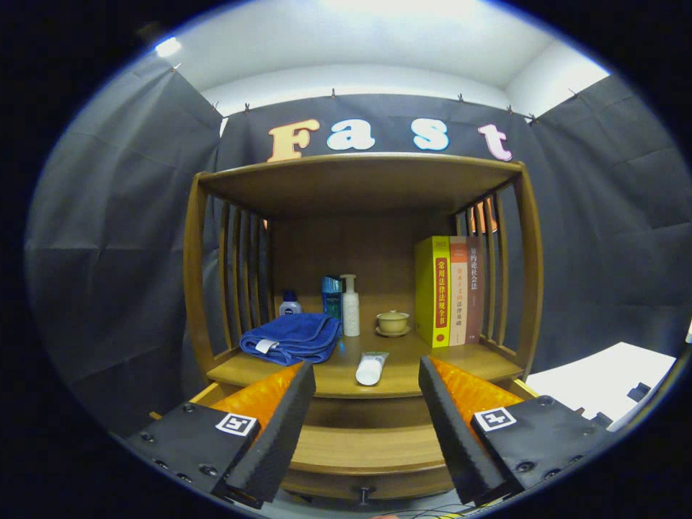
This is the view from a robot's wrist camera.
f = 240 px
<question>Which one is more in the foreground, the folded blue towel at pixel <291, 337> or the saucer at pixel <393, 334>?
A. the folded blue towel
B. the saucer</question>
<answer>A. the folded blue towel</answer>
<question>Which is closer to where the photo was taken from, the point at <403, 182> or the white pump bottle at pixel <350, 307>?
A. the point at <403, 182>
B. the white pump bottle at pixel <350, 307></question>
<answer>A. the point at <403, 182></answer>
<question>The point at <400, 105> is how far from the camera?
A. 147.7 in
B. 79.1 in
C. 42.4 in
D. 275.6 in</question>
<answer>C. 42.4 in</answer>
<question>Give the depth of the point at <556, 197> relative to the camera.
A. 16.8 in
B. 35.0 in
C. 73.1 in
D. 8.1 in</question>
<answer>B. 35.0 in</answer>
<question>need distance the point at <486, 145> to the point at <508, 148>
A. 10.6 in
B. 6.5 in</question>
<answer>B. 6.5 in</answer>
